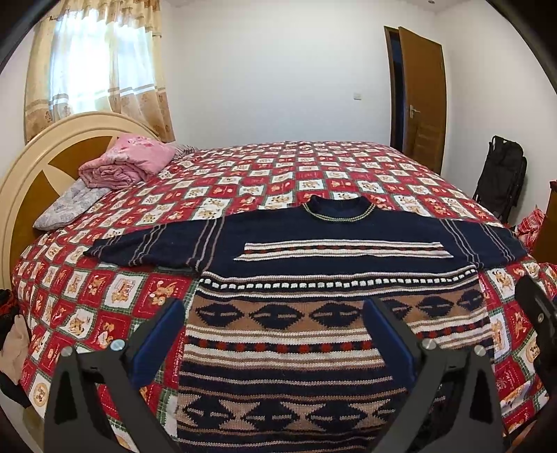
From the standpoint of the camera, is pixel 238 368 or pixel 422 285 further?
pixel 422 285

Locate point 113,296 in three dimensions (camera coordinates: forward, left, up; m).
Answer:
(0.305, 0.296, -0.109)

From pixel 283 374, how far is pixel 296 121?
2313 millimetres

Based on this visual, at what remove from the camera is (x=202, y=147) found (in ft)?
6.980

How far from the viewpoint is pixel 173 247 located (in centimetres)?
39.9

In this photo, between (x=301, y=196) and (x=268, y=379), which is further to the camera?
(x=301, y=196)

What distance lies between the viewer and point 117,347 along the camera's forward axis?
60mm

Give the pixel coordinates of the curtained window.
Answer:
[94, 70]

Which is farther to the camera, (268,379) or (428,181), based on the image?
(428,181)

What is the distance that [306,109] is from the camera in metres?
1.962

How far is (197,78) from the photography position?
1.708m

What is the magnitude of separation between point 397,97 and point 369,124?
536mm

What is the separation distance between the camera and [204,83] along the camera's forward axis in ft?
5.740

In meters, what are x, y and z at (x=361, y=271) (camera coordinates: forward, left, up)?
(0.302, -0.136, -0.050)

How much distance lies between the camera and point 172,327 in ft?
0.302

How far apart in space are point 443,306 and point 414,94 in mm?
2494

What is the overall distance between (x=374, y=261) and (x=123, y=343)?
338 mm

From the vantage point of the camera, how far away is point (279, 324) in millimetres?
249
